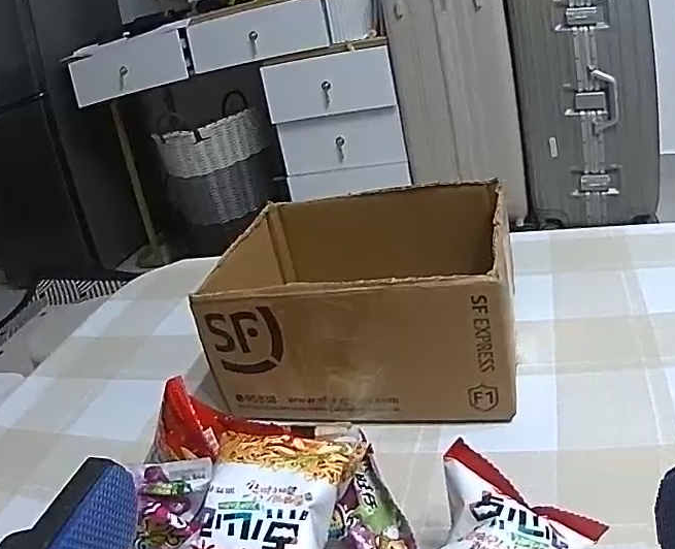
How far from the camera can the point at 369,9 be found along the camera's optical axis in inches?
71.96

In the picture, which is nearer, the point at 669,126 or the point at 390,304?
the point at 390,304

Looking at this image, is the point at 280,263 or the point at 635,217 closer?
the point at 280,263

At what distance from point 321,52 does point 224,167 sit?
21.67 inches

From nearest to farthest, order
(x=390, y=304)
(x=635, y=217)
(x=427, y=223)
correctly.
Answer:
(x=390, y=304), (x=427, y=223), (x=635, y=217)

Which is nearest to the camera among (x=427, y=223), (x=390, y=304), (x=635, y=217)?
(x=390, y=304)

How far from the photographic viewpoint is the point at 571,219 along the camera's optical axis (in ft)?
6.173

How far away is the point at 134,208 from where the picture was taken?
260.3cm

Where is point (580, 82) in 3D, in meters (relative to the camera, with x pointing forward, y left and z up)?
(1.703, -0.700, 0.568)

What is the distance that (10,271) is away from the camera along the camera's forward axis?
2.676 meters

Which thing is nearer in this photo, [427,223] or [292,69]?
[427,223]

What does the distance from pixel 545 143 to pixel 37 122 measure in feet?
6.098

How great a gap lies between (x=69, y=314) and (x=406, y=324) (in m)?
2.120

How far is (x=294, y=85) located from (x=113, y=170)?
38.37 inches

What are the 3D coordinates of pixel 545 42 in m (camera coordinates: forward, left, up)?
(1.684, -0.590, 0.674)

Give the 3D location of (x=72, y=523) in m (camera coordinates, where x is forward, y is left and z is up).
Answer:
(0.087, 0.041, -0.038)

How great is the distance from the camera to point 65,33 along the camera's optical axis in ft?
7.374

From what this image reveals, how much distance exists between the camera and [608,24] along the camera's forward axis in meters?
1.607

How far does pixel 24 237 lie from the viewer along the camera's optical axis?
2.544m

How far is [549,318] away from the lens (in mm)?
514

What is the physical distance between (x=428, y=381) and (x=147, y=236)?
2.410 m

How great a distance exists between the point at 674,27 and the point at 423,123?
1.183 metres

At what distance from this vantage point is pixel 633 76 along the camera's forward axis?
5.400 ft
